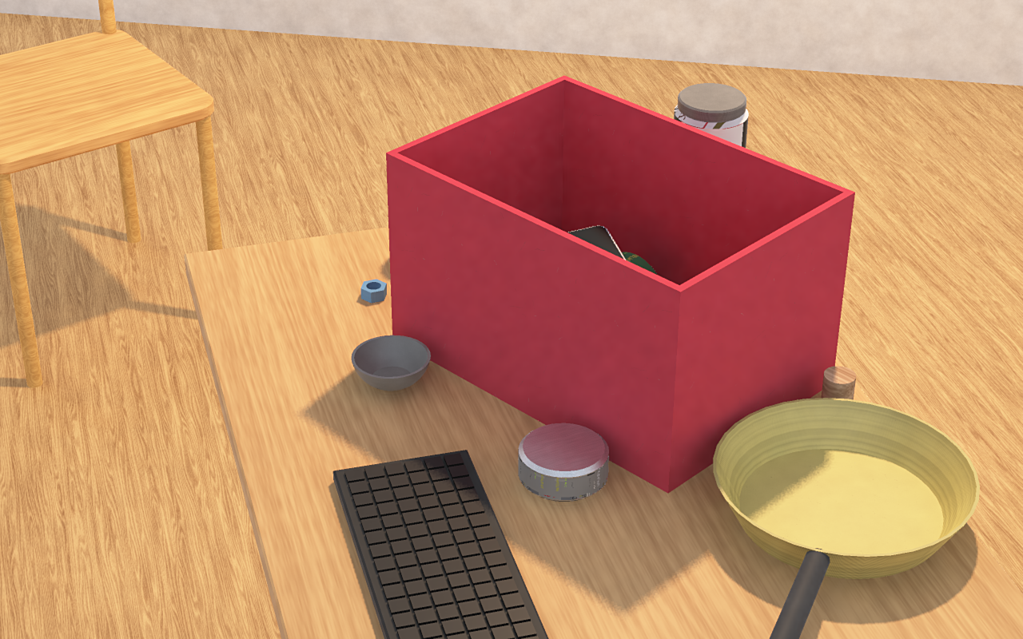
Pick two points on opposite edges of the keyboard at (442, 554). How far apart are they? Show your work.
True span ~ 13.3 cm
Edge pixels: (365, 579), (503, 535)
Apparent span = sqrt((503 - 365)**2 + (579 - 535)**2) = 145 px
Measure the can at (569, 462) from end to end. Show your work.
True span ~ 8.4 cm
Edge pixels: (518, 462), (608, 462)
Apparent span = 608 - 518 = 90 px
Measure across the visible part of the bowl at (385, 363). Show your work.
True span ~ 7.7 cm
Edge pixels: (352, 363), (428, 363)
Apparent span = 428 - 352 = 76 px
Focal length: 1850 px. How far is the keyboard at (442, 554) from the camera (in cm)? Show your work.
Distance from the camera = focal length * true span / apparent span = 1850 * 13.3 / 145 = 169.7 cm
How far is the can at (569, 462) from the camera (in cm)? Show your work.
Distance from the camera = focal length * true span / apparent span = 1850 * 8.4 / 90 = 172.7 cm
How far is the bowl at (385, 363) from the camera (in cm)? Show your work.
Distance from the camera = focal length * true span / apparent span = 1850 * 7.7 / 76 = 187.4 cm
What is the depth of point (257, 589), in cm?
286.5
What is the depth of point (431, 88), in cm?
442.8
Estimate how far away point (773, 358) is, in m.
1.773
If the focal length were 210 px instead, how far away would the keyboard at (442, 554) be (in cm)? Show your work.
Distance from the camera = focal length * true span / apparent span = 210 * 13.3 / 145 = 19.3 cm
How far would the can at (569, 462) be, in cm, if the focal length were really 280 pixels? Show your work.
Distance from the camera = focal length * true span / apparent span = 280 * 8.4 / 90 = 26.1 cm
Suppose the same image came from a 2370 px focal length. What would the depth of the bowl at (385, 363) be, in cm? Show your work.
Distance from the camera = focal length * true span / apparent span = 2370 * 7.7 / 76 = 240.1 cm
